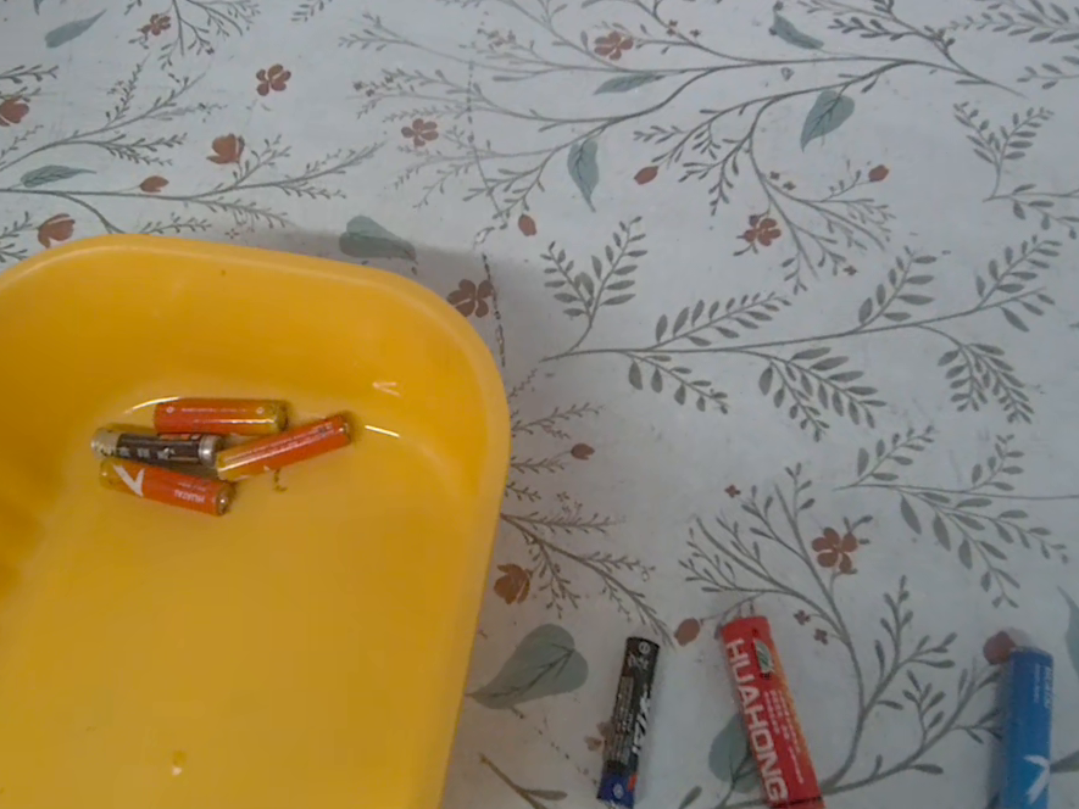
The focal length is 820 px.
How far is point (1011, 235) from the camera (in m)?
0.289
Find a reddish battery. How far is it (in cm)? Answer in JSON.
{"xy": [769, 717], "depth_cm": 21.6}
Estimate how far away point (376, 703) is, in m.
0.237
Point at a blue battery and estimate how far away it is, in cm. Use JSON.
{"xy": [1021, 803], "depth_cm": 20.5}
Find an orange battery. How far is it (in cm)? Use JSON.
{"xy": [160, 484], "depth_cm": 26.3}
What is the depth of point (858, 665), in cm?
23.1
